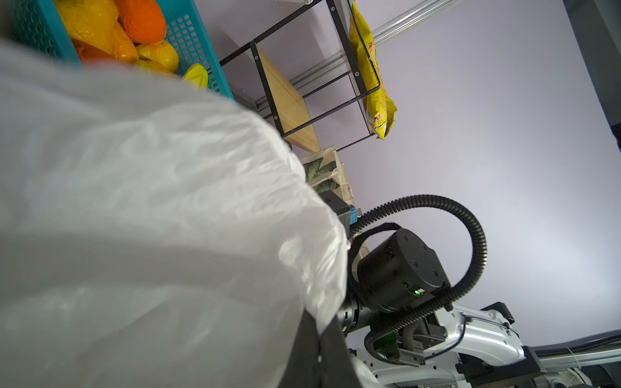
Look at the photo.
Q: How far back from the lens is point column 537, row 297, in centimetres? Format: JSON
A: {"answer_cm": 66.1}
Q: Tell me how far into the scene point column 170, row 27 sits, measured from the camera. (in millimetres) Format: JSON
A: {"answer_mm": 416}
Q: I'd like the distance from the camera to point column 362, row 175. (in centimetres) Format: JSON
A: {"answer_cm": 77.7}
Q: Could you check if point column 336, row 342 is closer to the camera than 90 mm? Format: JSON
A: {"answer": true}
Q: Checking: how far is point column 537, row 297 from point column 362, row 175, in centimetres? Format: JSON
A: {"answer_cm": 63.0}
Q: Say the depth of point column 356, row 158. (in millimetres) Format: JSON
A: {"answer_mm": 779}
